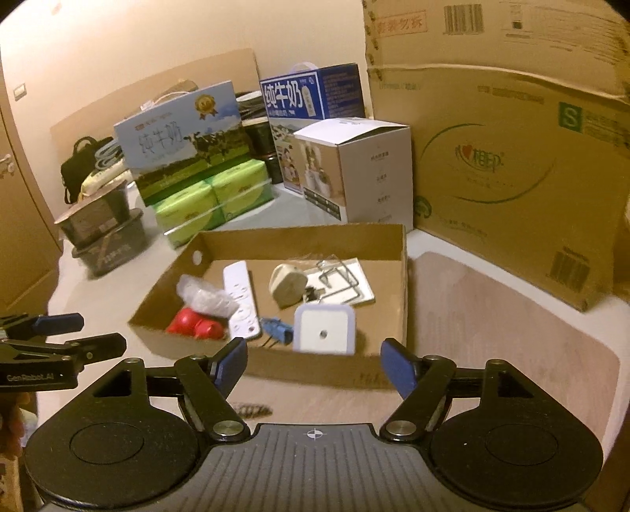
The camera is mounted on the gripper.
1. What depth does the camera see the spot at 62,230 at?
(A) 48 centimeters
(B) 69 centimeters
(A)
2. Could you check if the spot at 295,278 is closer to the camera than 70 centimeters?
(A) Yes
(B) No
(A)
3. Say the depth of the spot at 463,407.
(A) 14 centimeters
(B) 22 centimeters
(B)
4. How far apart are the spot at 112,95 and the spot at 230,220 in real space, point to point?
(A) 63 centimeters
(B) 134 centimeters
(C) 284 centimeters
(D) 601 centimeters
(B)
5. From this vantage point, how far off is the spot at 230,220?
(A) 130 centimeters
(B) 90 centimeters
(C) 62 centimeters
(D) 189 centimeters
(C)
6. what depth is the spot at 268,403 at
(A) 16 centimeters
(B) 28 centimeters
(B)
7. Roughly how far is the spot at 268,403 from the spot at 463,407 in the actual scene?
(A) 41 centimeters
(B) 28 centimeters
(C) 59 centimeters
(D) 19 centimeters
(D)
